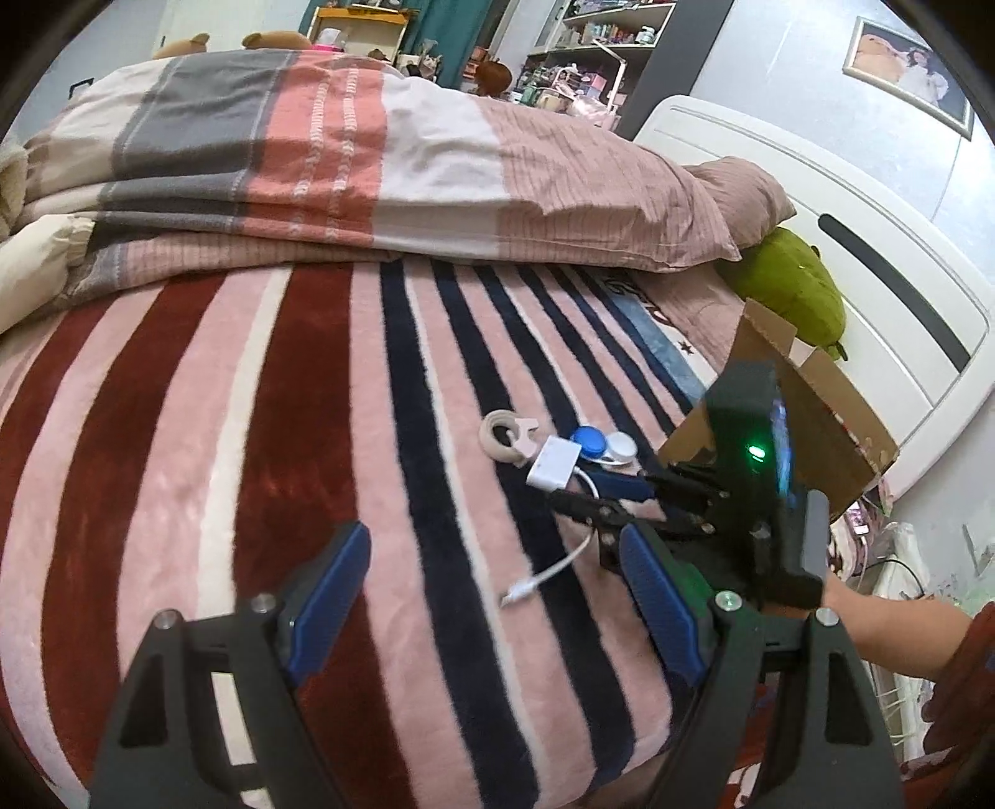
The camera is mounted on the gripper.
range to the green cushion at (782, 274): 58 centimeters.
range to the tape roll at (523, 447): 28 centimeters.
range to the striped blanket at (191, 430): 20 centimeters.
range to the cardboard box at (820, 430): 18 centimeters.
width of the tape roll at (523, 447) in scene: 4 centimeters.
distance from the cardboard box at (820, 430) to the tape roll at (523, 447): 22 centimeters.
